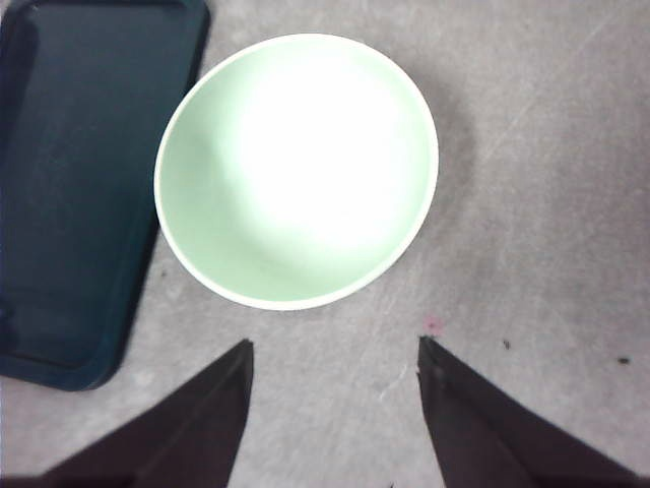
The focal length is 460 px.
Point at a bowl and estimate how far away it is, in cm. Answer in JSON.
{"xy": [297, 162], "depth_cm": 27.7}
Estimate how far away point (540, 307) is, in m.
0.232
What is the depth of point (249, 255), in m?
0.258
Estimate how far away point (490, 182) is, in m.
0.251
